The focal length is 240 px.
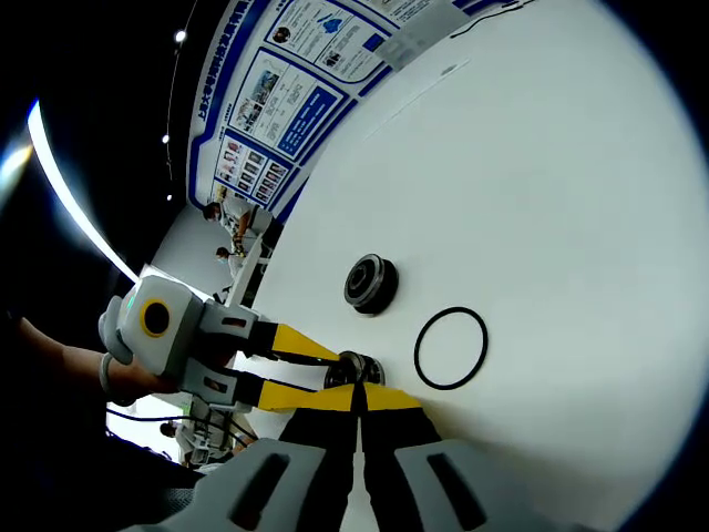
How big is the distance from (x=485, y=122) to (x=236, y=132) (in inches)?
122.49

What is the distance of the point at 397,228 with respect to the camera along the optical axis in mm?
200

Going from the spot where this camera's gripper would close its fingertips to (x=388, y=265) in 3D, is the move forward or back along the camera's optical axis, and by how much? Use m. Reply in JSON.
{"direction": "forward", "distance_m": 0.042}

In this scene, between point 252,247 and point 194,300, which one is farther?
point 252,247

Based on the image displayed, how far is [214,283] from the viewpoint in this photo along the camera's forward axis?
145.35 inches

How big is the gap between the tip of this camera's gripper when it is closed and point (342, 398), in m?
0.039

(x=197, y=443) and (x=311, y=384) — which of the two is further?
(x=197, y=443)

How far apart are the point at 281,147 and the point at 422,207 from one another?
113.22 inches

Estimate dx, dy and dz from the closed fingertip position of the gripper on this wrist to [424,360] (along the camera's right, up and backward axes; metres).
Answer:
(0.032, 0.015, 0.008)

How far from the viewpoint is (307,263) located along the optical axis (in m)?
0.362

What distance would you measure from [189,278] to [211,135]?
2520mm

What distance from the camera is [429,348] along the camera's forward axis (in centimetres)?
11.9

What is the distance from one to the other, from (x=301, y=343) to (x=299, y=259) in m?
0.283

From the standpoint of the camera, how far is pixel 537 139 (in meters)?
0.104

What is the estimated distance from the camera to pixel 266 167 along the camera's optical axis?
2762 millimetres

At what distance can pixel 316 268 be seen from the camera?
0.320 m

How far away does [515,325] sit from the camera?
0.280 ft

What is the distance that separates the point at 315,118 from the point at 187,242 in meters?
3.310

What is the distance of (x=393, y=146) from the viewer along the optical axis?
0.299 metres

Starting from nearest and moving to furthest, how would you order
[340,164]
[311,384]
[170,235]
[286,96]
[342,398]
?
[342,398], [311,384], [340,164], [286,96], [170,235]

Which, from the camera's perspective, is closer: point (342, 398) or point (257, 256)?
point (342, 398)

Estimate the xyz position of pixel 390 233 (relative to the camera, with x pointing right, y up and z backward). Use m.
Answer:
(0.028, 0.036, -0.205)

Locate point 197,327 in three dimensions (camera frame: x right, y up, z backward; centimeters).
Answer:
(-13.6, -4.5, -16.0)

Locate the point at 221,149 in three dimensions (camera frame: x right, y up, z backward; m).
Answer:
(-1.899, 1.718, -2.482)

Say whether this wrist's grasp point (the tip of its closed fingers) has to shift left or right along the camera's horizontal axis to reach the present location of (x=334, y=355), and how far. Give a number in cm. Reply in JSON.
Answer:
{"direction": "left", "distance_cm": 2.0}

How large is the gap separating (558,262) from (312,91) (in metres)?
2.494

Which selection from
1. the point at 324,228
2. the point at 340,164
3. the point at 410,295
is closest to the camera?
the point at 410,295
